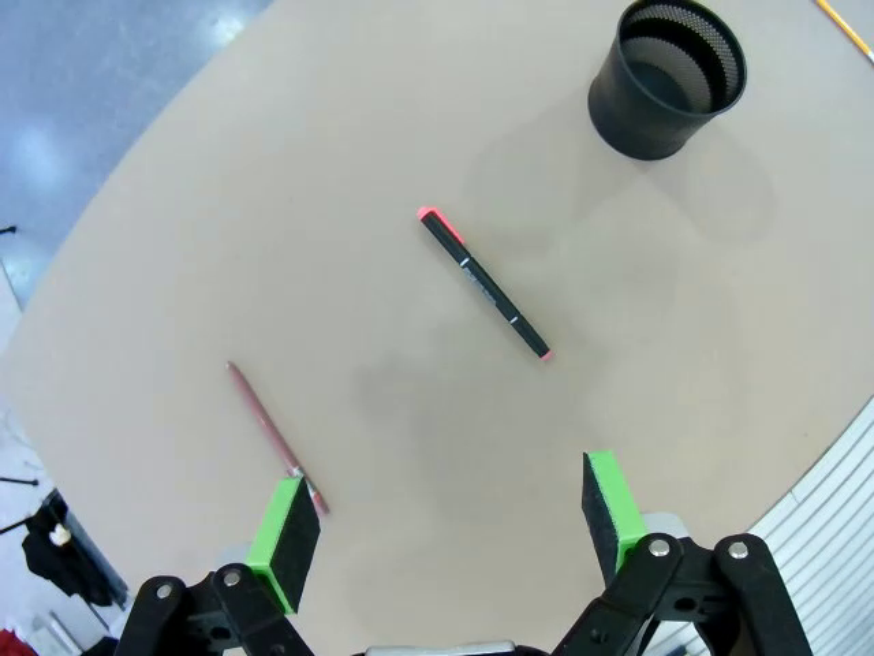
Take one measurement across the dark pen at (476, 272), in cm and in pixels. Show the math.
Physical span ~ 13.5 cm
Opposite edges: (423, 208), (548, 357)
Span in the image = sqrt((548 - 423)**2 + (357 - 208)**2) = 194 px
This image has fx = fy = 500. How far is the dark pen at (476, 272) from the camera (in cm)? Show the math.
Depth = focal length * physical span / span in the image = 500 * 13.5 / 194 = 34.8 cm
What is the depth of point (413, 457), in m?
0.36
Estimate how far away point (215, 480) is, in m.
0.38
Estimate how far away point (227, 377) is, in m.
0.38
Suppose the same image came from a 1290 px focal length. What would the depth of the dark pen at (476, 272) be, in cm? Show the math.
Depth = focal length * physical span / span in the image = 1290 * 13.5 / 194 = 89.8 cm
